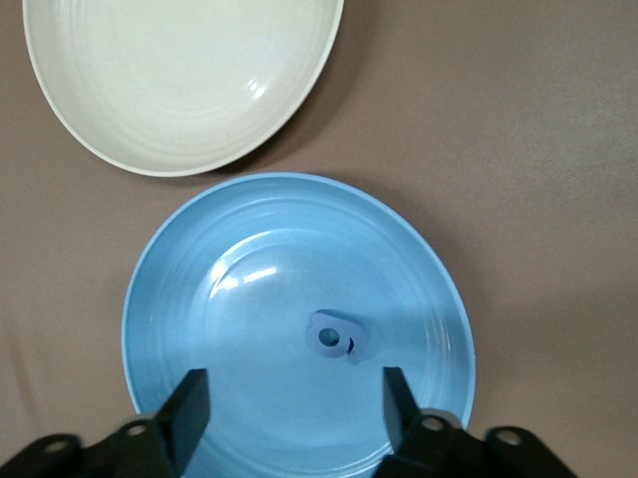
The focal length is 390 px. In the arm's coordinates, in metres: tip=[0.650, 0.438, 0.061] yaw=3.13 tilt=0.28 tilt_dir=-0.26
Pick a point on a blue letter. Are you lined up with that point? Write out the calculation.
Blue letter: pixel (335, 336)
Spot straight below the gripper: (323, 346)
Offset right in the image ≈ 0.006 m
Offset up in the image ≈ 0.005 m
Image right, in the arm's axes = (cos(yaw), sin(yaw)) = (cos(3.13), sin(3.13)) = (-1.000, 0.012)
Image up, in the arm's axes = (-sin(yaw), cos(yaw)) = (-0.012, -1.000)
Move = offset right × image right + offset up × image up = 0.006 × (-1.000, 0.012) + 0.005 × (-0.012, -1.000) = (-0.006, -0.005) m
Goal = tip + move = (0.650, 0.438) + (-0.006, -0.005) = (0.644, 0.433) m
Length of the move = √((-0.006)² + (-0.005)²) = 0.008 m
Lined up (within 0.02 m)? 0.008 < 0.02, so yes
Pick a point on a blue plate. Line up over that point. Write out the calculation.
Blue plate: pixel (199, 300)
Spot straight below the gripper: (323, 346)
Offset right in the image ≈ -0.080 m
Offset up in the image ≈ 0.020 m
Image right, in the arm's axes = (cos(yaw), sin(yaw)) = (cos(3.13), sin(3.13)) = (-1.000, 0.012)
Image up, in the arm's axes = (-sin(yaw), cos(yaw)) = (-0.012, -1.000)
Move = offset right × image right + offset up × image up = -0.080 × (-1.000, 0.012) + 0.020 × (-0.012, -1.000) = (0.080, -0.021) m
Goal = tip + move = (0.650, 0.438) + (0.080, -0.021) = (0.730, 0.417) m
Length of the move = √(0.080² + (-0.021)²) = 0.083 m
Lined up before moving (within 0.02 m)? 0.083 ≥ 0.02, so no
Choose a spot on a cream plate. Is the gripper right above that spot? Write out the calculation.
Cream plate: pixel (179, 71)
Spot straight below the gripper: (323, 346)
Offset right in the image ≈ -0.091 m
Offset up in the image ≈ 0.161 m
Image right, in the arm's axes = (cos(yaw), sin(yaw)) = (cos(3.13), sin(3.13)) = (-1.000, 0.012)
Image up, in the arm's axes = (-sin(yaw), cos(yaw)) = (-0.012, -1.000)
Move = offset right × image right + offset up × image up = -0.091 × (-1.000, 0.012) + 0.161 × (-0.012, -1.000) = (0.089, -0.162) m
Goal = tip + move = (0.650, 0.438) + (0.089, -0.162) = (0.739, 0.276) m
Length of the move = √(0.089² + (-0.162)²) = 0.185 m
Lined up (within 0.02 m)? 0.185 ≥ 0.02, so no
